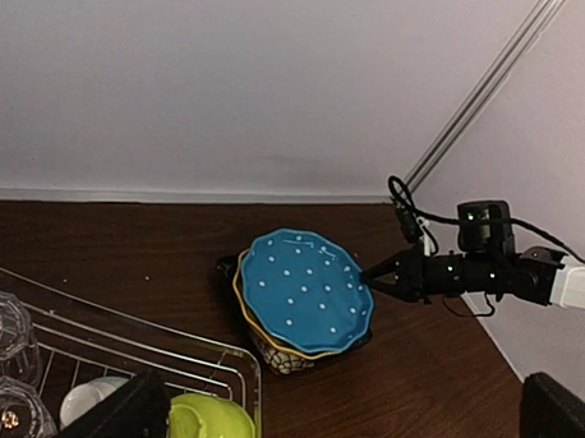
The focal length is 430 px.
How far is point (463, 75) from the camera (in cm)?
84.3
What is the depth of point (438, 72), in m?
0.793
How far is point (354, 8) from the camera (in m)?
0.592
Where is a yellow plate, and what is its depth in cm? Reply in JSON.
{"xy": [235, 287], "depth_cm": 53.0}
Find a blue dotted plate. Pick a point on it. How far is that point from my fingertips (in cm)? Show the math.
Where the fingertips would meet: pixel (343, 402), depth ≈ 9.3 cm
Blue dotted plate: pixel (307, 295), depth ≈ 58.2 cm
Forward = object depth − fingertip depth = 58.2 − 9.3 = 48.9 cm
Right of the fingertips ≈ -4.5 cm
Down from the fingertips ≈ 10.8 cm
Straight-line distance = √(forward² + right² + down²) = √(48.9² + (-4.5)² + 10.8²) = 50.3 cm
